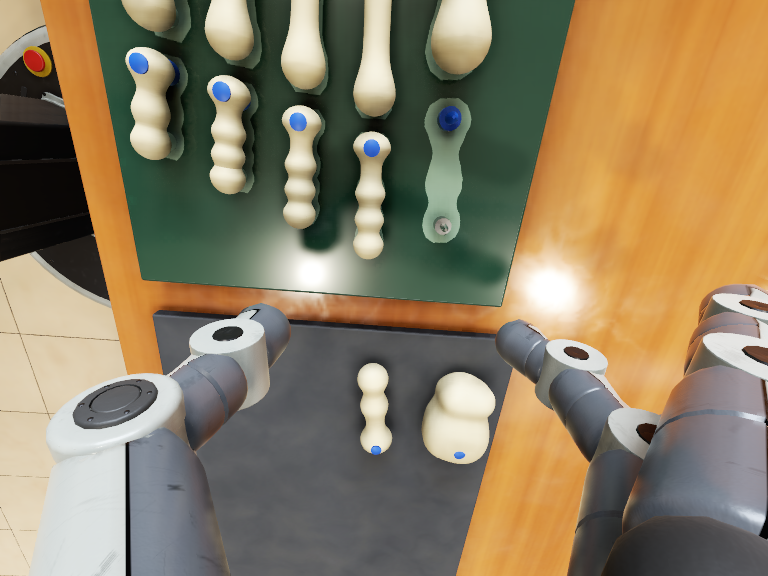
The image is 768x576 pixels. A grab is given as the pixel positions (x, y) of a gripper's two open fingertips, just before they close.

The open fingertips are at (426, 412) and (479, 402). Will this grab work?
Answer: No

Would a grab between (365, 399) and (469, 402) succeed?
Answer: No

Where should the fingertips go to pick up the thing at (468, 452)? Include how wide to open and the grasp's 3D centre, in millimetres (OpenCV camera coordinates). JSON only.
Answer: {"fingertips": [[412, 402], [497, 413]], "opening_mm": 68, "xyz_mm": [56, 94, 268]}

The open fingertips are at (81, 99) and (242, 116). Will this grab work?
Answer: No

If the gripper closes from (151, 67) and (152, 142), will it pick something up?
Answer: No

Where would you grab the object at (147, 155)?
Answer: [[127, 98], [200, 118]]

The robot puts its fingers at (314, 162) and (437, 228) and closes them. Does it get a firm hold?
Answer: No

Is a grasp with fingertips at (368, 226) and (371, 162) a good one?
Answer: No

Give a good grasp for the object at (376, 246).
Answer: [[336, 195], [402, 196]]

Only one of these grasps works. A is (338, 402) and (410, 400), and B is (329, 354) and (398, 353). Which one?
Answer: A

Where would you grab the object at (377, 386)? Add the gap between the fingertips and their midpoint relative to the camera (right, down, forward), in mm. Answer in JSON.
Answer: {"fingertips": [[348, 402], [400, 400]], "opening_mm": 42, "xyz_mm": [-8, 89, 269]}

